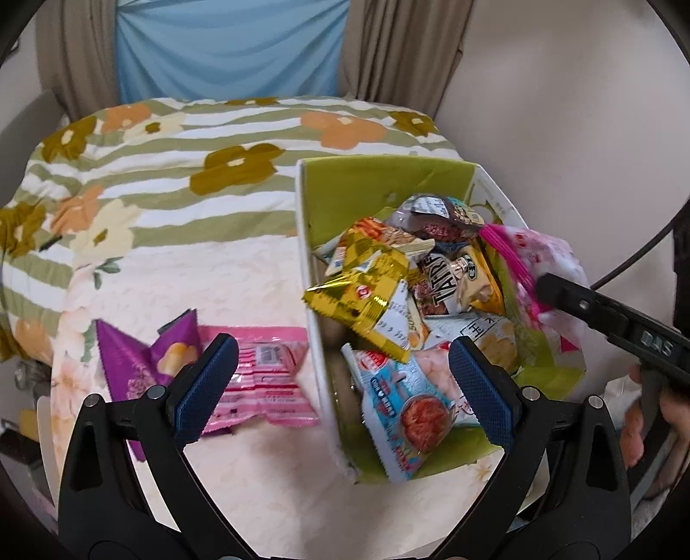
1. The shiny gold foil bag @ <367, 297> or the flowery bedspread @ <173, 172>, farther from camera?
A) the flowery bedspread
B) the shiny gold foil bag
A)
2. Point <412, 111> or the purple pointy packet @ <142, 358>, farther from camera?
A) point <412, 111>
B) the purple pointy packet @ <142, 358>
A)
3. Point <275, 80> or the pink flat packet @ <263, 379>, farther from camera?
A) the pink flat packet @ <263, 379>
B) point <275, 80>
B)
